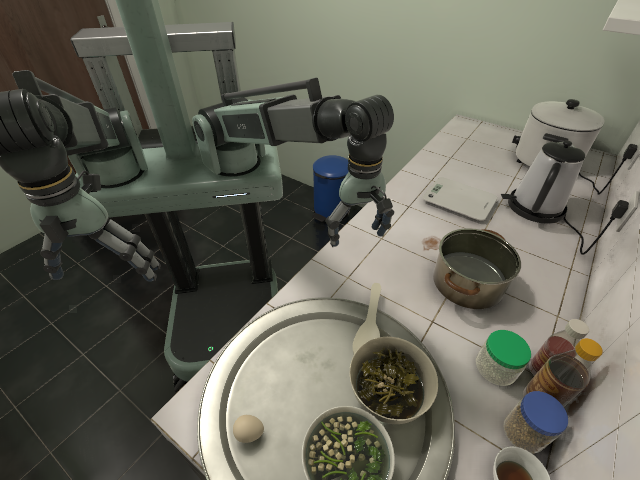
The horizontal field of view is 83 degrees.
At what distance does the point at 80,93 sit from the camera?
2253 mm

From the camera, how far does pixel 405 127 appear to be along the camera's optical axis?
201.7 centimetres

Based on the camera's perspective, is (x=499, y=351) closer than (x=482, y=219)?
Yes

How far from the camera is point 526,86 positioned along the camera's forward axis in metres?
1.572

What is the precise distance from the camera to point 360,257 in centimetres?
109.1

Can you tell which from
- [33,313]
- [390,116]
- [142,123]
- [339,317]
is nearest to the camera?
[390,116]

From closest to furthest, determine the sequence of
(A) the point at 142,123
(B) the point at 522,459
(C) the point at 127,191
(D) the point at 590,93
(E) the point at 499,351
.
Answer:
(B) the point at 522,459 < (E) the point at 499,351 < (C) the point at 127,191 < (D) the point at 590,93 < (A) the point at 142,123

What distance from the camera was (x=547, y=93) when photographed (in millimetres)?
1541

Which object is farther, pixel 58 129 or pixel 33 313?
pixel 33 313

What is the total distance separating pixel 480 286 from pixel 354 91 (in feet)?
5.061

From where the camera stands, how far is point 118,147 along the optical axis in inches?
38.61

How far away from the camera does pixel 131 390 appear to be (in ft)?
5.286

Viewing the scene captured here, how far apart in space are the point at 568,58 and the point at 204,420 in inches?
69.65

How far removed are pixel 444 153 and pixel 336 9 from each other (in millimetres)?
989

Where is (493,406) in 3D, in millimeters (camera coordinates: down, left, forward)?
(352, -367, 769)

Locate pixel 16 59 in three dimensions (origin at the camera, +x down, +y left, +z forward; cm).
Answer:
(-96.3, 161.9, 194.1)

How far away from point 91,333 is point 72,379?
24.1cm

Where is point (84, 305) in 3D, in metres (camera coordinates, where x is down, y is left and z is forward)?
(0.351, 1.262, 1.950)

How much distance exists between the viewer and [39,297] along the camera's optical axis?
6.532ft

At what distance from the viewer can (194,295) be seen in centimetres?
166.9

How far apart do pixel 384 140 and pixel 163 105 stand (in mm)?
701

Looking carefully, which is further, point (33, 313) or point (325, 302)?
point (33, 313)

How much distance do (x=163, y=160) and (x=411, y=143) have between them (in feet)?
4.597
